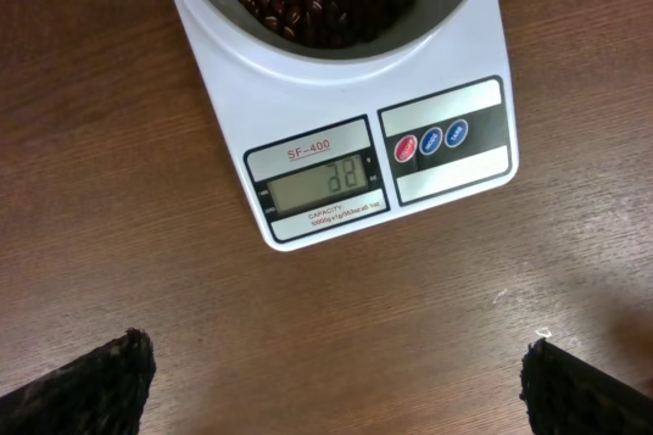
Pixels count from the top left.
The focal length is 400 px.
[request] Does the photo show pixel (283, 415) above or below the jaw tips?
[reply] In the photo, pixel (283, 415) is below the jaw tips.
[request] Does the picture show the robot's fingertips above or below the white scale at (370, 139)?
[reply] In the picture, the robot's fingertips are below the white scale at (370, 139).
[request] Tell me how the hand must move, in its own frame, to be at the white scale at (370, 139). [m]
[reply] Move the gripper 0.014 meters right, 0.018 meters up and 0.138 meters forward.
